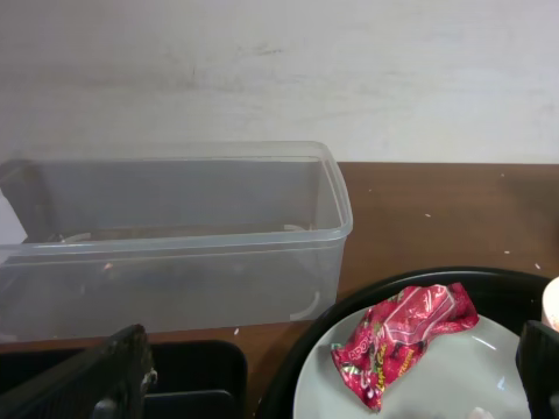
1. Suppose you stand behind the camera facing the same way. Which shoulder, right or left, is the red wrapper closer to?
right
2. If the photo were rotated a quarter turn counterclockwise, would the red wrapper end up nearer the top or bottom?
top
